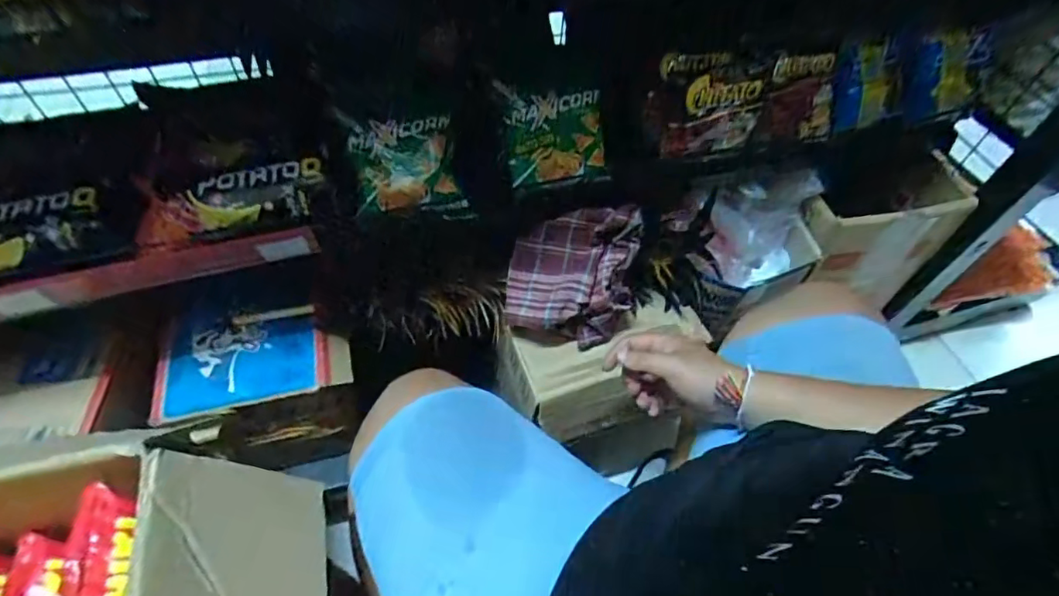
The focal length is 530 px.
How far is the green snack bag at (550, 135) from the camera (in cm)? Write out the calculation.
Endpoints: (505, 136), (602, 136)
Physical span ≈ 11.0 cm
Span in the image = 602 - 505 = 97 px
Distance from the camera = focal length × physical span / span in the image = 530 × 11.0 / 97 = 60.1 cm
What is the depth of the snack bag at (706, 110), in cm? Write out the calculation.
Endpoints: (668, 113), (760, 113)
Physical span ≈ 10.3 cm
Span in the image = 760 - 668 = 92 px
Distance from the camera = focal length × physical span / span in the image = 530 × 10.3 / 92 = 59.3 cm
